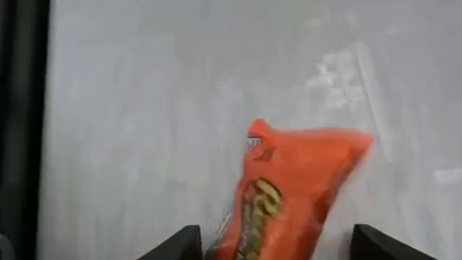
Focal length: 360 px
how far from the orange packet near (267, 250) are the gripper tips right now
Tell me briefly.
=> Something like 2 cm.
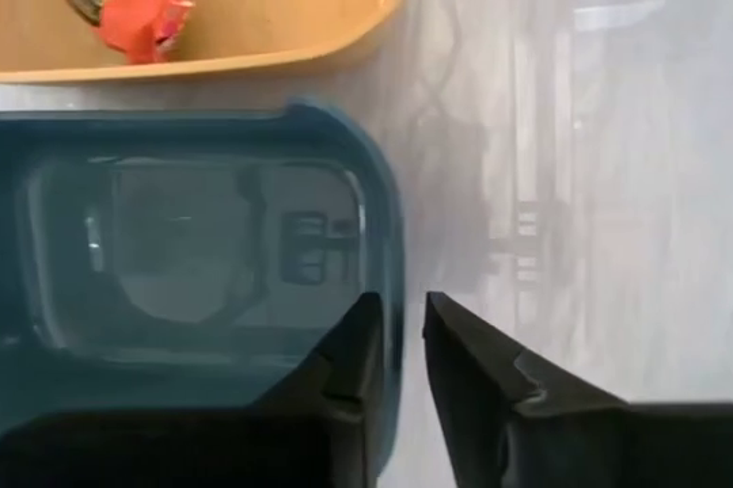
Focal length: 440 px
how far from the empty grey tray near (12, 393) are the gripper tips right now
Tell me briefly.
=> Something like 14 cm.
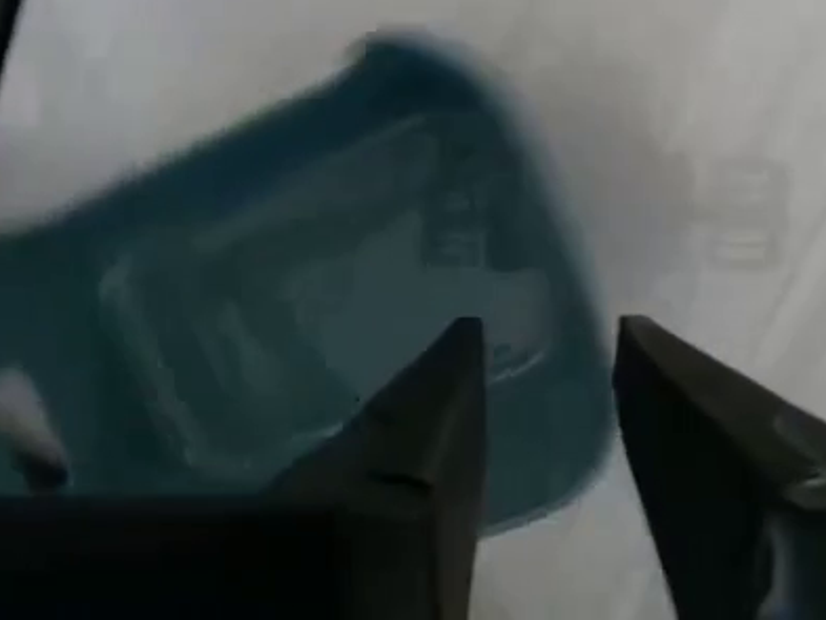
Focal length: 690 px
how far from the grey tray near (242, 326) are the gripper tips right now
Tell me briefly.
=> Something like 13 cm.
